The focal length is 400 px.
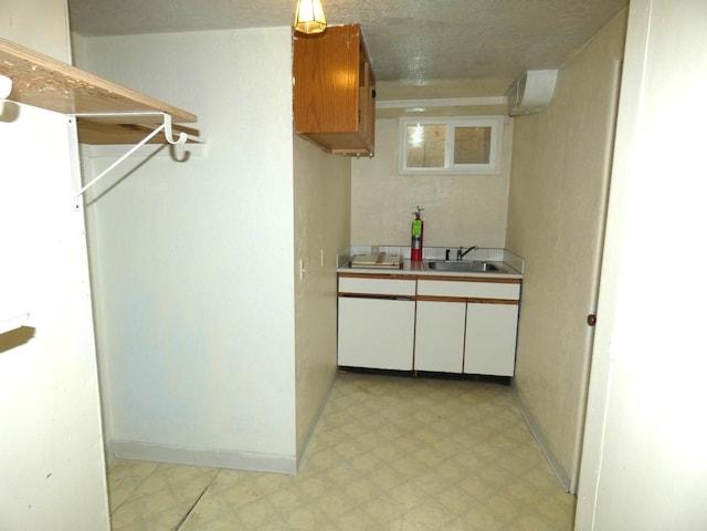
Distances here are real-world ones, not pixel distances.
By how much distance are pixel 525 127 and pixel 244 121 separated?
2.09 metres

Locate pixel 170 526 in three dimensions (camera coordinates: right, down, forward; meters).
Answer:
(-0.80, 1.14, 1.77)

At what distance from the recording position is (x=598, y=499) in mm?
1010

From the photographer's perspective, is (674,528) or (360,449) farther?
(360,449)

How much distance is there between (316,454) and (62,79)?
2.07 metres

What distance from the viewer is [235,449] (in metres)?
2.11

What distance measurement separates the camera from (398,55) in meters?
2.11

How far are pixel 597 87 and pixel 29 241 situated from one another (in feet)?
7.14

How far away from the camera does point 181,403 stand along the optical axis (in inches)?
83.6

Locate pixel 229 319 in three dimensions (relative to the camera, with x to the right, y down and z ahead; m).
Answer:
(-0.62, 0.27, 2.02)

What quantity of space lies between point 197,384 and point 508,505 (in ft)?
5.38

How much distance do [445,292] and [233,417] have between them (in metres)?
1.69

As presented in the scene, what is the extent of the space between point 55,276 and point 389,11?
1504 mm

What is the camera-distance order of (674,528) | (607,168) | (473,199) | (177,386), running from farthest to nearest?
(473,199)
(177,386)
(607,168)
(674,528)

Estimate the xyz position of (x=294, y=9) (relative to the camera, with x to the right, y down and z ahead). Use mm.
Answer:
(-234, -1014, 1594)

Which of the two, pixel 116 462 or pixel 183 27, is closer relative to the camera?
pixel 183 27

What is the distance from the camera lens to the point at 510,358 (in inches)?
118

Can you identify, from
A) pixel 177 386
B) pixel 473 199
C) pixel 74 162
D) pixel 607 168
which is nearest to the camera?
pixel 74 162

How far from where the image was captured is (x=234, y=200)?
192cm

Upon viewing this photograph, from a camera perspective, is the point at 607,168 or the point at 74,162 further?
the point at 607,168

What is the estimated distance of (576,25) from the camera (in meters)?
1.74

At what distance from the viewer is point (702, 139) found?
2.24 feet

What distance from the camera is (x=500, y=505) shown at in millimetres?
1895
